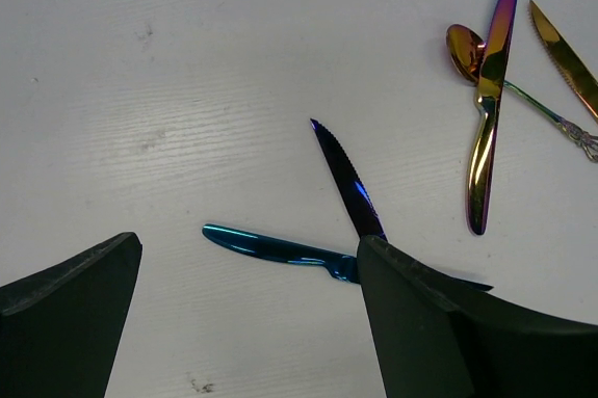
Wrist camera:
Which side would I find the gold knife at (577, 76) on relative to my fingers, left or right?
right
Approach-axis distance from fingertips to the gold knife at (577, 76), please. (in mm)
About 192 millimetres, forward only.
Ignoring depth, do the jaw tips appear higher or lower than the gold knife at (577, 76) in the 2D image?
In the 2D image, the jaw tips appear lower than the gold knife at (577, 76).
